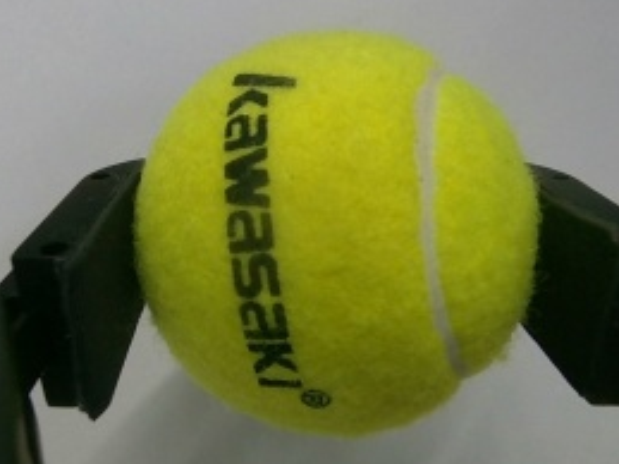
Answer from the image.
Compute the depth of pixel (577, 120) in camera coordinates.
20.2 centimeters.
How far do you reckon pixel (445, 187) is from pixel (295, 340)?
3.1 centimeters.
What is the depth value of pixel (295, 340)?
7.7 centimeters.
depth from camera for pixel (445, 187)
7.3 centimeters.
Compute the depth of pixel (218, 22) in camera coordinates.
20.5 centimeters.
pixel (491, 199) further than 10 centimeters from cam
No.
